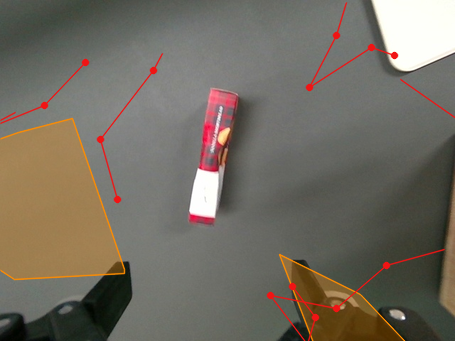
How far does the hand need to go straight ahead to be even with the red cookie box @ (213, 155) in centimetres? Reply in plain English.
In the pointing direction, the distance still to close between the jaws and the red cookie box @ (213, 155) is 24.9 cm.
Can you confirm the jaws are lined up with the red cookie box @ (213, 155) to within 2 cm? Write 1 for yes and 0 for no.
0
